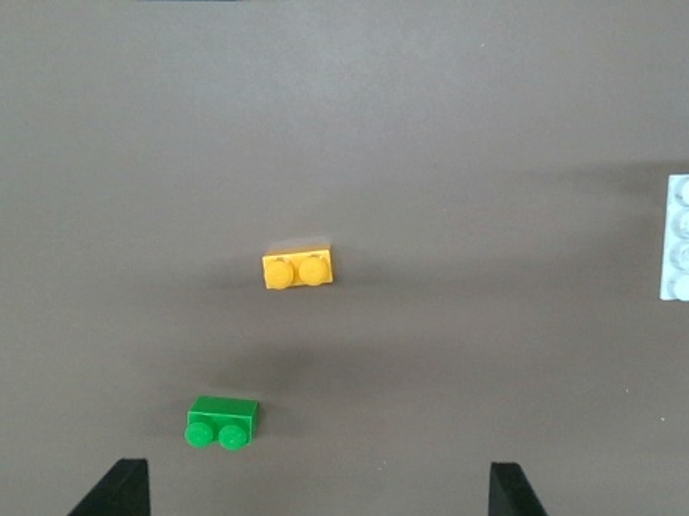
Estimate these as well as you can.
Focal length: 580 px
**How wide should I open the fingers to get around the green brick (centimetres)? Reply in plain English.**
I'd say 6.4 cm.

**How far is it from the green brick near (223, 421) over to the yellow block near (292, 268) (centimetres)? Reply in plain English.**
That's roughly 16.7 cm.

